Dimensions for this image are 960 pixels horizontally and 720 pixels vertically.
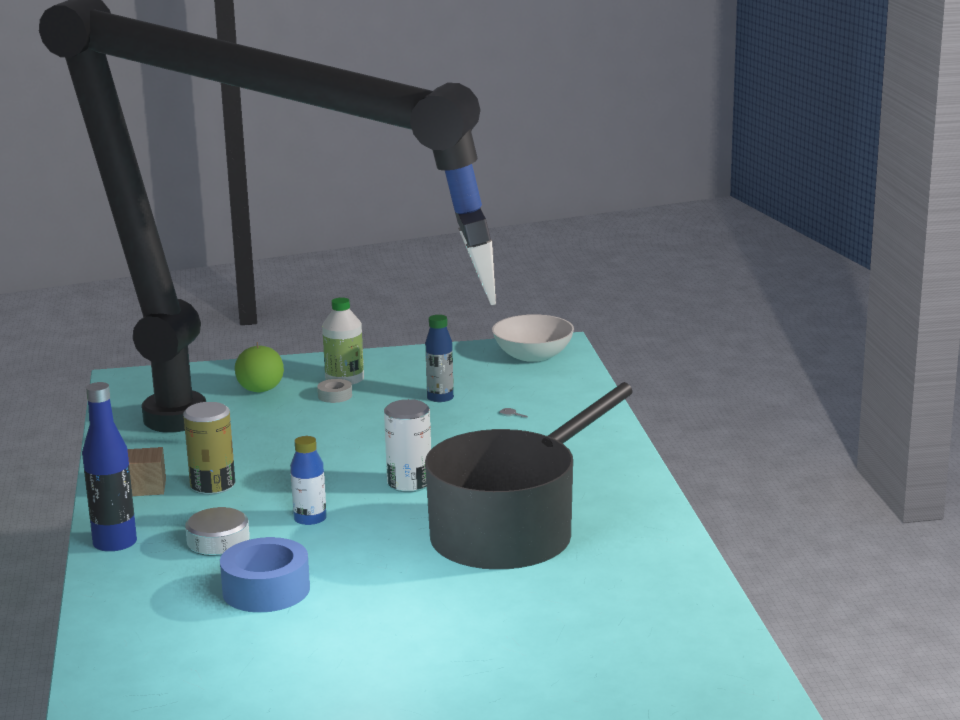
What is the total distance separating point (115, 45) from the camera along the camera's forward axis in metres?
2.485

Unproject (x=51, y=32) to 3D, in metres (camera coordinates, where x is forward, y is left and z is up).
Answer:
(2.495, 0.625, 0.478)

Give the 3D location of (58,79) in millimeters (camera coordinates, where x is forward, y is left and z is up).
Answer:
(5234, 1291, 859)

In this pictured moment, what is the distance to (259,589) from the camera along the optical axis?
215.2 centimetres

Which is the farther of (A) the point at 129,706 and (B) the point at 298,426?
(B) the point at 298,426

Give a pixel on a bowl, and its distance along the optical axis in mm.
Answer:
(533, 336), 3004 mm

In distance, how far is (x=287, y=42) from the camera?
5.451 m

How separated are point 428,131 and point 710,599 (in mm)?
746

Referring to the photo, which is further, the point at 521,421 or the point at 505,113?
the point at 505,113

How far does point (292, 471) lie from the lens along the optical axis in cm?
236.6

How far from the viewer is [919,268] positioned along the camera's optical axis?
361.9cm

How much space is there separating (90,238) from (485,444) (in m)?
3.327

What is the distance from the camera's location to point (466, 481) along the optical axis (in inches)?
94.73

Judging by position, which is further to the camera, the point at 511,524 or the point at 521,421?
the point at 521,421

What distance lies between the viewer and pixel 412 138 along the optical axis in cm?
571.6

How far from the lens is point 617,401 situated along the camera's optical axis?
244.2cm

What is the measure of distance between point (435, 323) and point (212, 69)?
0.554 meters

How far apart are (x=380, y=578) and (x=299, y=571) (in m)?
0.121
